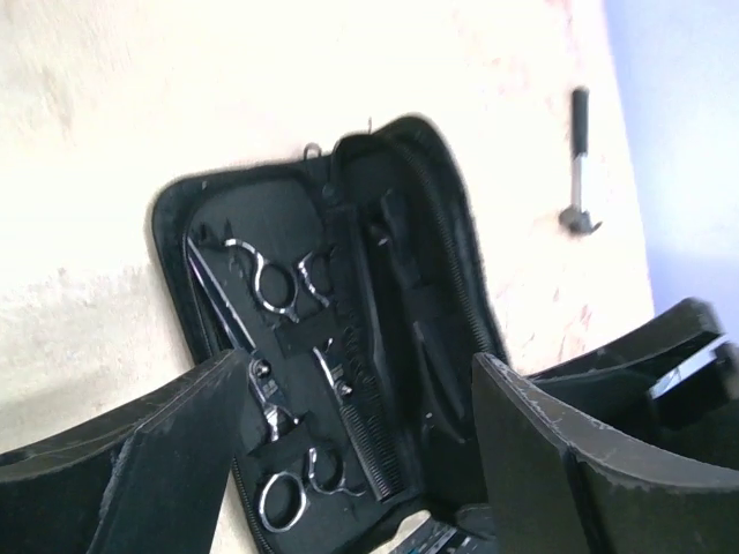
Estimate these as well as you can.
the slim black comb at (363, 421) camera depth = 275 mm
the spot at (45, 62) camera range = 194 mm
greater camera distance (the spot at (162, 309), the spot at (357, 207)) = the spot at (357, 207)
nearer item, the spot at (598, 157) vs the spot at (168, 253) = the spot at (168, 253)
